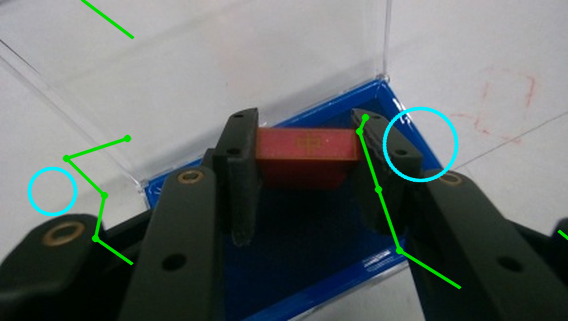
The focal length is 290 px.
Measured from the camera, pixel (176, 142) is 164 millimetres away.
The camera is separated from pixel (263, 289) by 125 millimetres.
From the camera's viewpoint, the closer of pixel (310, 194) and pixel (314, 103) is pixel (310, 194).
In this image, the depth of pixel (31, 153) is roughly 167 millimetres.
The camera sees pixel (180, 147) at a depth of 163 millimetres.
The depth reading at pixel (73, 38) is 190 millimetres.
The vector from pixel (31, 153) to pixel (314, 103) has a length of 166 millimetres.
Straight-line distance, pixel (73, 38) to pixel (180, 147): 112 millimetres.
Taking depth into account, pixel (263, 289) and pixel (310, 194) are 46 millimetres apart.
